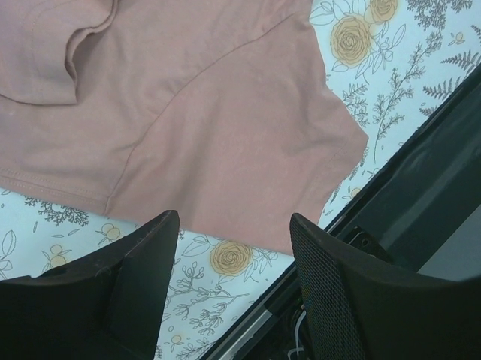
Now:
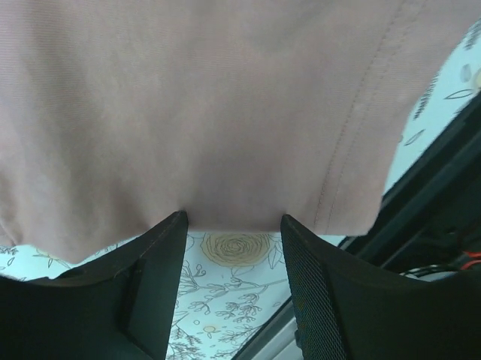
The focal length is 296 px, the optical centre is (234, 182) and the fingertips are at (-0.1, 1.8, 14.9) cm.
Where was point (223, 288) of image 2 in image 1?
[207, 293]
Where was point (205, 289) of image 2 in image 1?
[195, 291]
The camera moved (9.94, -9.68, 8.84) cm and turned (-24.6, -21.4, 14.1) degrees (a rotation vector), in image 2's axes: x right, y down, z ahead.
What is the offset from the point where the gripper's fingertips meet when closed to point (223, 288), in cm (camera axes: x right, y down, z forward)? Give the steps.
Same point in image 1: (207, 293)
Lens distortion: small
Corrected for the turn = (207, 293) rotated by (24.6, 21.4, -14.1) degrees = (331, 152)
Parallax in y = 152 - 288 = -136 px
Pixels from centre = 152 - 182 = -30 px
Depth = (focal length * move down - pixels from centre * move ahead) / parallax = (296 * (-9.68) - (-30) * 8.84) / (-136) = (-2865.28 - (-265.2)) / (-136) = -2600.08 / (-136) = 19.1 cm
Right of the camera = (x - centre x) * depth / focal length = (223 - 234) * 19.1 / 296 = -0.7 cm
Down from the camera = (y - centre y) * depth / focal length = (288 - 182) * 19.1 / 296 = 6.8 cm
From the fingertips = (right, down, depth) - fingertips = (-0.7, 6.8, 19.1) - (-0.1, 1.8, 14.9) = (-0.6, 5.0, 4.2) cm
Between the fingers? no
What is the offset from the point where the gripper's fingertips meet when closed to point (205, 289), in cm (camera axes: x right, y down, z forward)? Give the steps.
Same point in image 1: (195, 291)
Lens distortion: small
Corrected for the turn = (195, 291) rotated by (24.6, 21.4, -14.1) degrees = (318, 153)
Parallax in y = 153 - 289 = -136 px
Pixels from centre = 153 - 182 = -29 px
Depth = (focal length * move down - pixels from centre * move ahead) / parallax = (296 * (-9.68) - (-29) * 8.84) / (-136) = (-2865.28 - (-256.36)) / (-136) = -2608.92 / (-136) = 19.2 cm
Right of the camera = (x - centre x) * depth / focal length = (205 - 234) * 19.2 / 296 = -1.9 cm
Down from the camera = (y - centre y) * depth / focal length = (289 - 182) * 19.2 / 296 = 6.9 cm
From the fingertips = (right, down, depth) - fingertips = (-1.9, 6.9, 19.2) - (-0.1, 1.8, 14.9) = (-1.8, 5.1, 4.3) cm
Between the fingers? no
